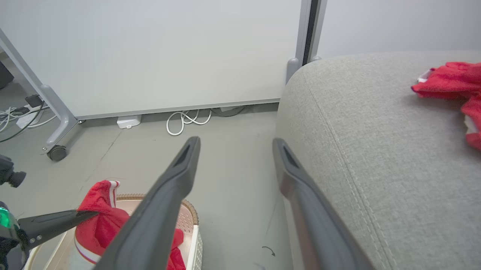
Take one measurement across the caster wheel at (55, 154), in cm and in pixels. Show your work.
Real span ≈ 6.8 cm
Endpoints: (51, 159), (64, 146)
Apparent span = √((64 - 51)² + (159 - 146)²) = 18 px
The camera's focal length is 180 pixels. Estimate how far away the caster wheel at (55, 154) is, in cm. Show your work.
Depth = focal length × real span / apparent span = 180 × 6.8 / 18 = 68.0 cm
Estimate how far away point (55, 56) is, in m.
0.60
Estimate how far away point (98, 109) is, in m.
0.76
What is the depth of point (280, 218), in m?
0.48
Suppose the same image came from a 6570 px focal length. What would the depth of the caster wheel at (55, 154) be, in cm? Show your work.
Depth = focal length × real span / apparent span = 6570 × 6.8 / 18 = 2482.0 cm
